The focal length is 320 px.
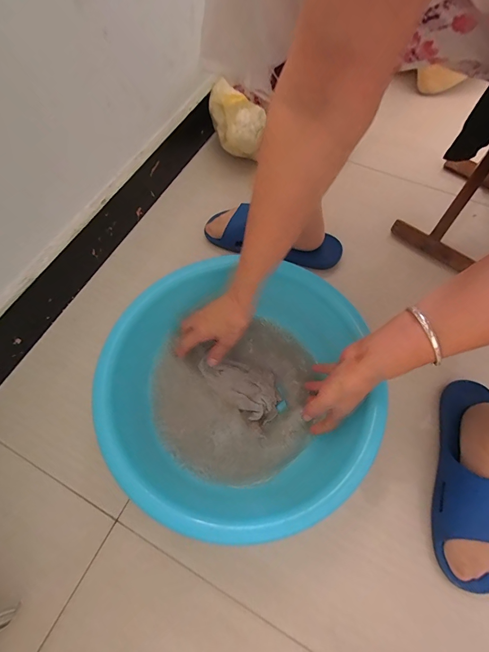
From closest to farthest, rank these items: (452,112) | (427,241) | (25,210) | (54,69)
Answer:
(54,69) → (25,210) → (427,241) → (452,112)

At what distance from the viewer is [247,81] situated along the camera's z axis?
14.68 inches

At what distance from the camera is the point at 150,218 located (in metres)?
0.655

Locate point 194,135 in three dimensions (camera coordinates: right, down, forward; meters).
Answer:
(-0.108, -0.417, 0.709)

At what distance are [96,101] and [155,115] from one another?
0.140 meters

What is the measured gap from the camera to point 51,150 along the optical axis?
473mm

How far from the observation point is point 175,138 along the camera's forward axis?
0.653m

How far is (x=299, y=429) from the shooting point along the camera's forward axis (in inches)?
17.98

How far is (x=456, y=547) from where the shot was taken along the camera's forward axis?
0.394 m

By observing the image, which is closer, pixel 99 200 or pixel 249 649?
pixel 249 649

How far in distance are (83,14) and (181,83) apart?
0.242m

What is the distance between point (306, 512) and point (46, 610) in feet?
1.116

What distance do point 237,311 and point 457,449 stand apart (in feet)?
1.160

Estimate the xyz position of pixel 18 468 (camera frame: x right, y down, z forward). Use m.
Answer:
(-0.328, 0.207, 0.470)

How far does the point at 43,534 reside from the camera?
0.426 m

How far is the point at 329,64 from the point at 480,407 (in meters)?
0.454

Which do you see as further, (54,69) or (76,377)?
(76,377)

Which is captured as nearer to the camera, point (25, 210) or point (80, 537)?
point (80, 537)

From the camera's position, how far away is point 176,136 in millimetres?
656

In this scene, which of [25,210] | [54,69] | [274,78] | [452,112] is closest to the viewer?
[274,78]

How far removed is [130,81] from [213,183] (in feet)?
0.755

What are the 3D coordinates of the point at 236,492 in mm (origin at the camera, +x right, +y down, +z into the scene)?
(-10, 207, 405)

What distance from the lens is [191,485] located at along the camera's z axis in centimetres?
41.1
